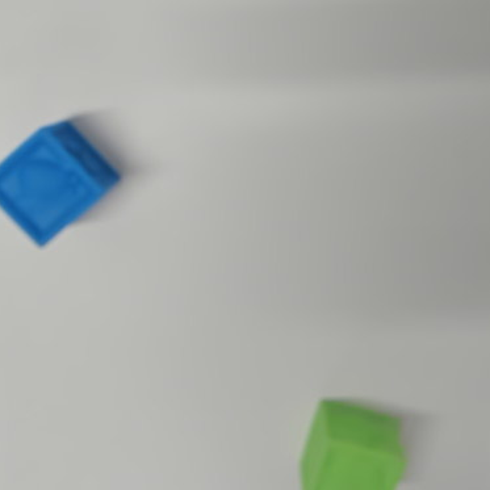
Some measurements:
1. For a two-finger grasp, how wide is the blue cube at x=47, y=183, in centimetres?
Something like 7 centimetres.
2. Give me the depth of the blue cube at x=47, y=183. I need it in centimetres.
I'd say 41 centimetres.
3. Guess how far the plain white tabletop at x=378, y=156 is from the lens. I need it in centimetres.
Maybe 45 centimetres.
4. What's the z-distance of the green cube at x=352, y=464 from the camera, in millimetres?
Roughly 434 millimetres.
